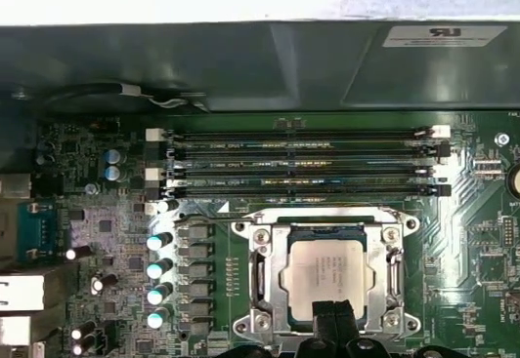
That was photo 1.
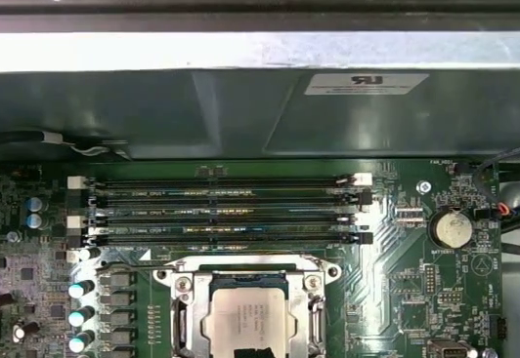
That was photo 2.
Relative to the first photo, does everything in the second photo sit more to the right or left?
left

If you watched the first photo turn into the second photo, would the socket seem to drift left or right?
left

